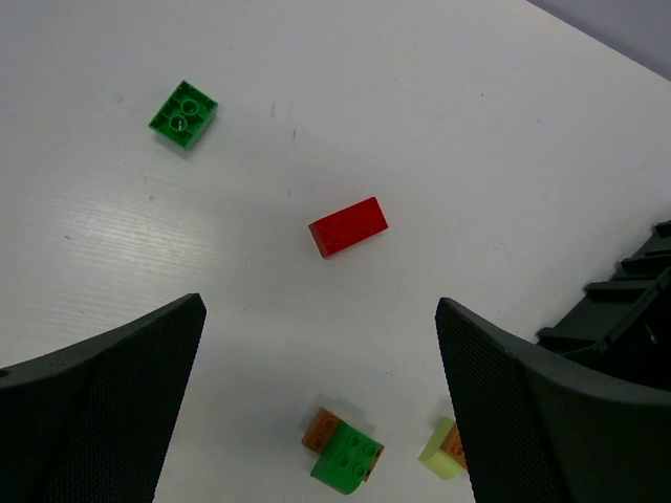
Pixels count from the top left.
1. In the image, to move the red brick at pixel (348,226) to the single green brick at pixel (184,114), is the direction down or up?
Up
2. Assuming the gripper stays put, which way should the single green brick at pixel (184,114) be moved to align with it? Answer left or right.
Right
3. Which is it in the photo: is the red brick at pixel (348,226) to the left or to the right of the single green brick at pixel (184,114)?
Right
